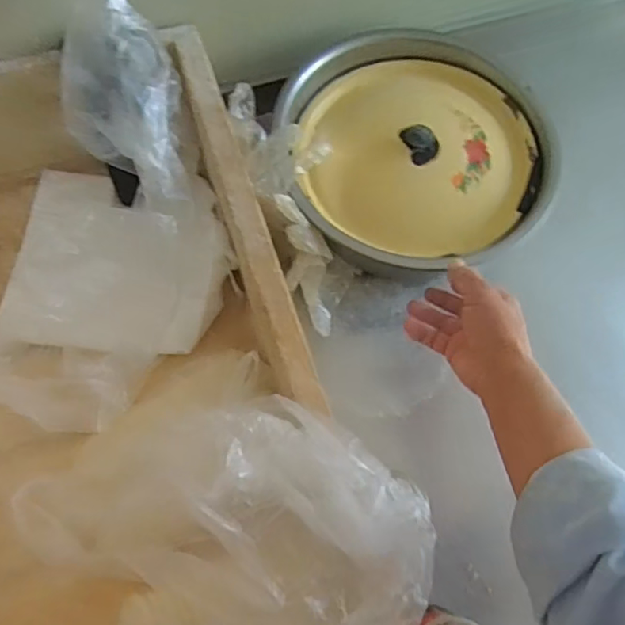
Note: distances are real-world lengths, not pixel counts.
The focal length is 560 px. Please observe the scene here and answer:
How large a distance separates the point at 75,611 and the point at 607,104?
2.772 feet

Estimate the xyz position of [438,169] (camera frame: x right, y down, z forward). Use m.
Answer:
(0.129, -0.146, 0.584)

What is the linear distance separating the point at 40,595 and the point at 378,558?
1.075 feet

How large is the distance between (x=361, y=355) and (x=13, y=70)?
0.437 metres

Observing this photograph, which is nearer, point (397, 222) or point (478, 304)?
point (478, 304)

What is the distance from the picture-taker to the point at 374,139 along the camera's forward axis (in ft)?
1.961

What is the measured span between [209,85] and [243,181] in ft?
0.363

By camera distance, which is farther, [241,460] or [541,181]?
[541,181]

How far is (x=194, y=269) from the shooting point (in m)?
0.527

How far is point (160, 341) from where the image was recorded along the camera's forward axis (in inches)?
19.92

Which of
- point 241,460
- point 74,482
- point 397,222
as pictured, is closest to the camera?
point 241,460

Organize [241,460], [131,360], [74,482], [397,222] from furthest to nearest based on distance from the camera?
[397,222] → [131,360] → [74,482] → [241,460]

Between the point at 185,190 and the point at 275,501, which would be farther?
the point at 185,190

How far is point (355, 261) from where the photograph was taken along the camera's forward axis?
0.634 meters

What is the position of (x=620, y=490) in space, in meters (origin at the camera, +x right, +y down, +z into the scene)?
(0.188, 0.109, 0.339)

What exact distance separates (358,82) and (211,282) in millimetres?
275

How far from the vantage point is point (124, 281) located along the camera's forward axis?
492 mm

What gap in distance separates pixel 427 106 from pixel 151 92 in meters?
0.283

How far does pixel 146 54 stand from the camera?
49.3 centimetres

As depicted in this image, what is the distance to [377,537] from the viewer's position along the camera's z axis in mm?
349

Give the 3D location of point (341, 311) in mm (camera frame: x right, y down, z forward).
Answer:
(32, -1, 622)

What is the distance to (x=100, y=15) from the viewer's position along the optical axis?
0.469 meters

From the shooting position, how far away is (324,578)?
364mm
